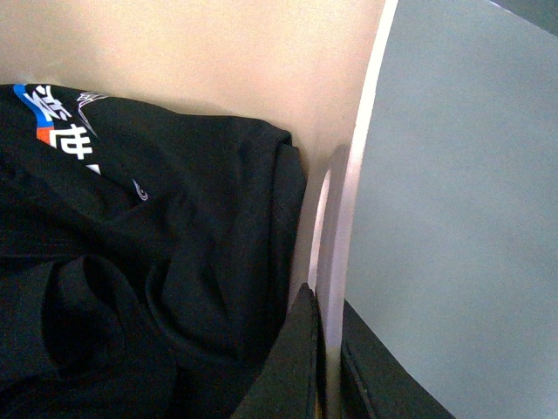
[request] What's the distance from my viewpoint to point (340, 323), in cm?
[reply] Its depth is about 7.7 centimeters.
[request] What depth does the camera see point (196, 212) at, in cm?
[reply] Estimated at 21.7 centimeters.
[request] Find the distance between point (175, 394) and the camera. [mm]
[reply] 205 millimeters from the camera.
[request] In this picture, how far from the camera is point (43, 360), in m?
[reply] 0.190 meters.
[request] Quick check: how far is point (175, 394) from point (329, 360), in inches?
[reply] Roughly 6.6 inches in a straight line.
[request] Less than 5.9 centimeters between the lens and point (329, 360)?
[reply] no
